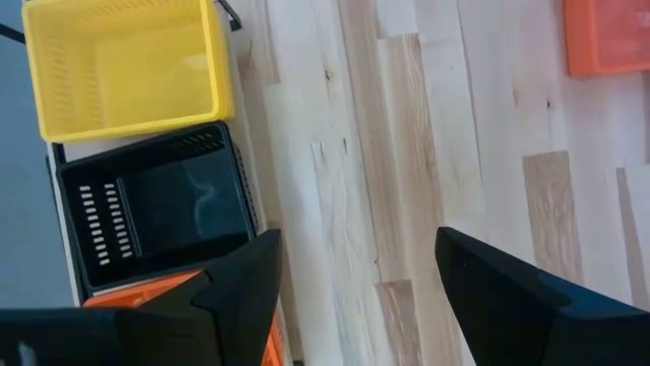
Query: Tell me which way, left or right, the TCP should go for the orange basket @ [605, 23].
Result: right
Query: Side of the yellow basket @ [129, 55] with respect to the end effector: left or right?
Result: left
Query: Should the jaws be shifted right to match up with the black basket @ [158, 207]? Return a boolean.
Result: false
Query: In gripper-forward terms, how far away is the black basket @ [158, 207] from the tips?
Result: 21.2 cm
Query: Along the approach direction, how far must the gripper still advance to reach the yellow basket @ [129, 55]?
Result: 24.7 cm
Query: If the gripper moves 60 cm in the direction it points, is it still short of the orange basket @ [605, 23], or not? Return a boolean.
Result: false
